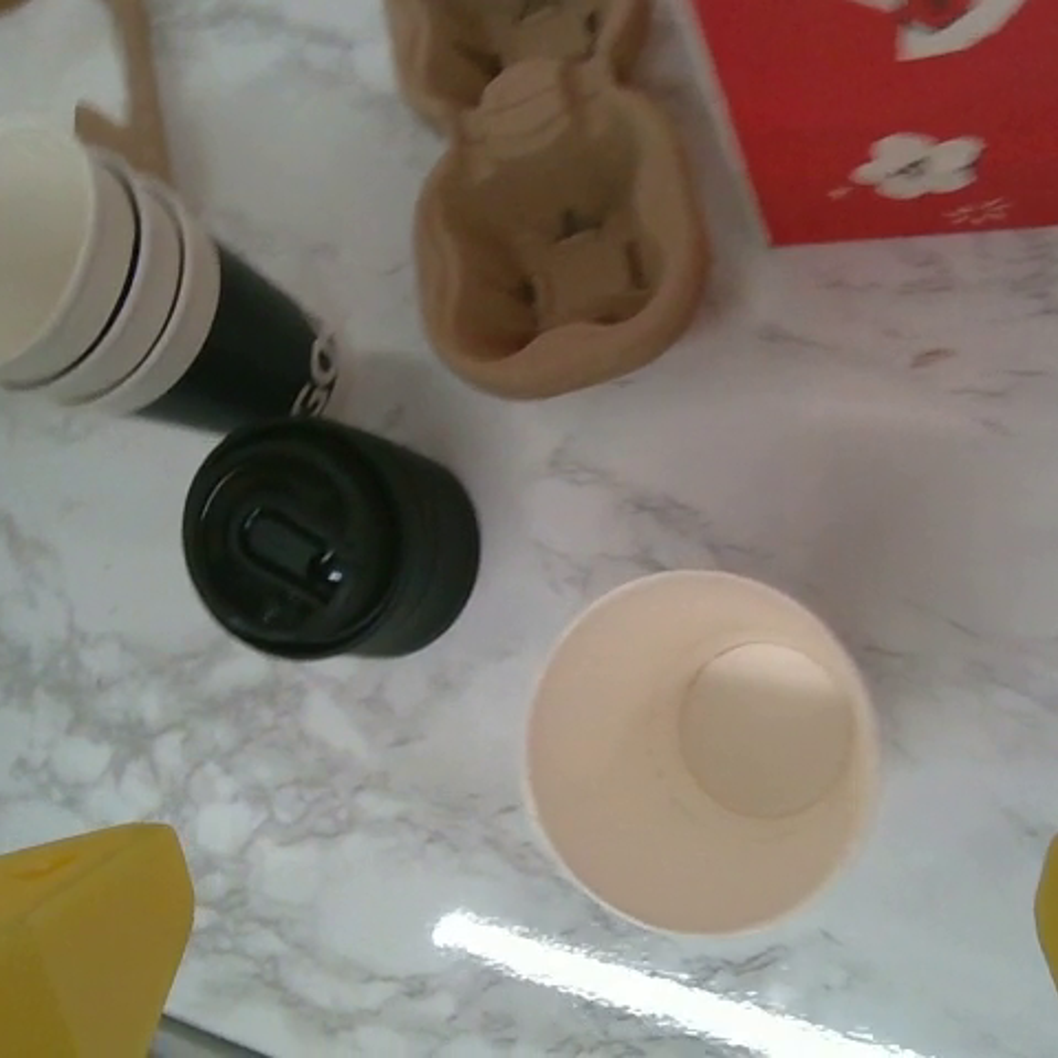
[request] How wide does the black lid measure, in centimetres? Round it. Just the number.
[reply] 8
